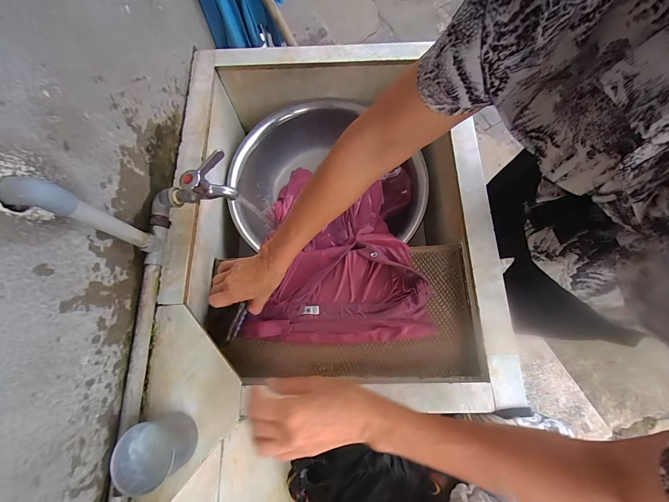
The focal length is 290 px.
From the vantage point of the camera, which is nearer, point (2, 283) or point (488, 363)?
point (2, 283)

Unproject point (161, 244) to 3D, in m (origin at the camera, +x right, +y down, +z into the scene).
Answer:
(-0.253, -0.009, 0.420)

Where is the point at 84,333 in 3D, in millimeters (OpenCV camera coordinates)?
(-276, 91, 319)

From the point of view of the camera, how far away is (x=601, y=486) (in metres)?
0.23

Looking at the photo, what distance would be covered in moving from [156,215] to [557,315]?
2.185ft

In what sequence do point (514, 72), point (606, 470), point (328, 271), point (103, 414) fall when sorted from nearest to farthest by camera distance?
1. point (514, 72)
2. point (606, 470)
3. point (103, 414)
4. point (328, 271)

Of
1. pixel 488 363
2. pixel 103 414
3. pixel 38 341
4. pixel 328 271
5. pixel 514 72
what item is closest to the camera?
pixel 514 72

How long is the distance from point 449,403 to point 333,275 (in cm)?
25.5

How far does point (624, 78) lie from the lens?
16.7cm

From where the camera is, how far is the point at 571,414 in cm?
102.4

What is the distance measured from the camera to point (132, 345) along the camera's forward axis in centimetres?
38.5

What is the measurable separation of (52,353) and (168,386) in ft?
0.51

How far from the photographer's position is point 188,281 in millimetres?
466

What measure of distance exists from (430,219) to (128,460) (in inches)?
23.50

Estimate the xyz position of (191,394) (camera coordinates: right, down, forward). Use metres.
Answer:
(-0.200, 0.202, 0.403)

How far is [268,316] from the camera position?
1.613 feet

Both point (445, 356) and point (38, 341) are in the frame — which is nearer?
point (38, 341)

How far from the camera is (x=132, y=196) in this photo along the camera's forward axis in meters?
0.40

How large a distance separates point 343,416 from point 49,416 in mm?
285

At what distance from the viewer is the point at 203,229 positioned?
51.7cm

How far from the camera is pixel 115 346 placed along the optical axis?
1.184 ft

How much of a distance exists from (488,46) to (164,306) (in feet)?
1.62

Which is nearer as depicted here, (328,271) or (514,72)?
(514,72)
